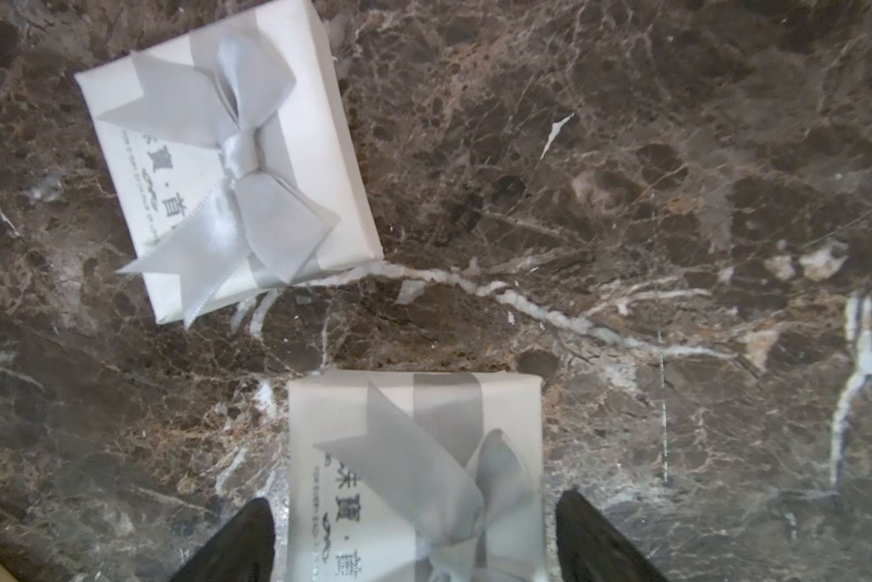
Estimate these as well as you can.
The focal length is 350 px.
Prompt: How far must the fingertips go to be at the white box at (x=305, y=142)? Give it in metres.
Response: 0.102

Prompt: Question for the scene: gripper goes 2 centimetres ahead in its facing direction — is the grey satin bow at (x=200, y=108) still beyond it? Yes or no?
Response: Yes

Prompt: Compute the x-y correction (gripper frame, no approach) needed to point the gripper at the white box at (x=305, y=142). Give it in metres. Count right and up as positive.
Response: (-0.032, 0.083)

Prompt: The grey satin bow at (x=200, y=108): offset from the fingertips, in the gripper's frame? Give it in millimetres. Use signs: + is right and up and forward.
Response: (-60, 92, 49)

